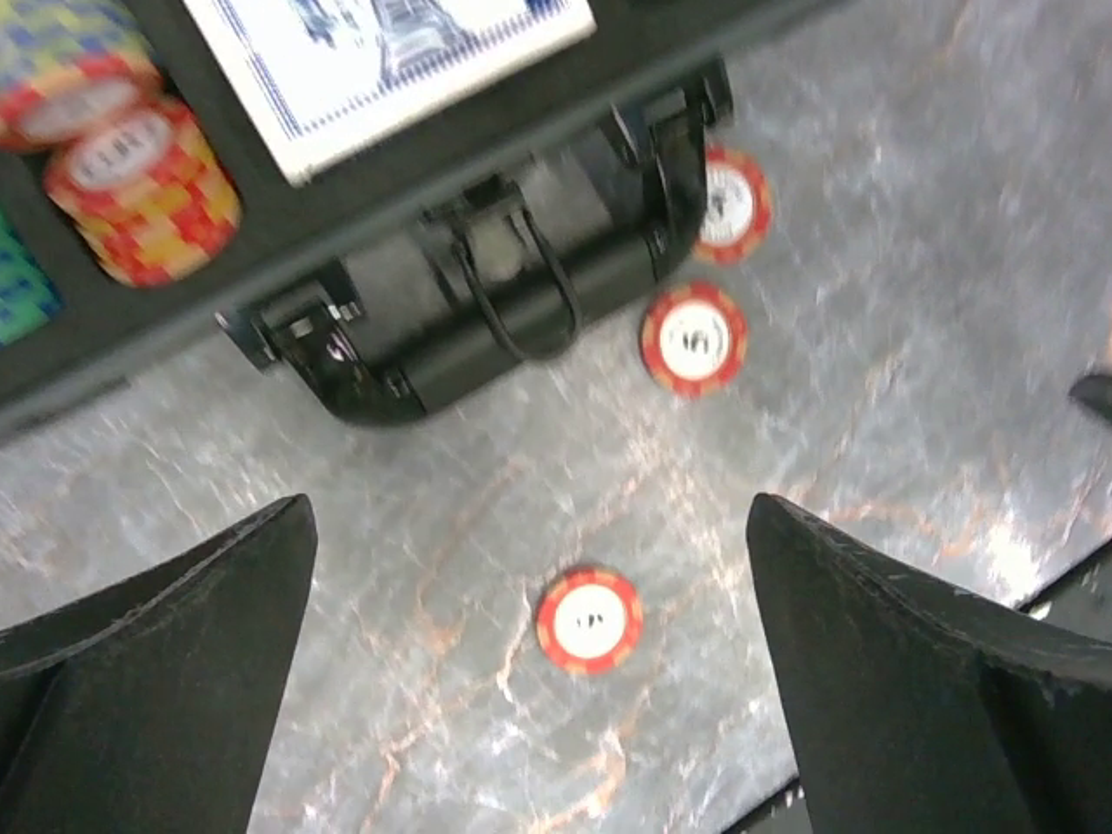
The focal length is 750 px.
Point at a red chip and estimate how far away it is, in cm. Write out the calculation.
Location: (694, 330)
Opposite edges: (647, 362), (742, 315)
Span in pixels = √((742 - 647)² + (362 - 315)²) = 106 px
Real span ≈ 3.9 cm
Depth = focal length · real span / span in pixels = 750 · 3.9 / 106 = 27.6 cm
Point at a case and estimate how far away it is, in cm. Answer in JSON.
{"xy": [633, 87], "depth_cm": 20.5}
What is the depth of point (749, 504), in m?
0.28
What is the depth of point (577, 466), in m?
0.27
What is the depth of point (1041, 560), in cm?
31.2
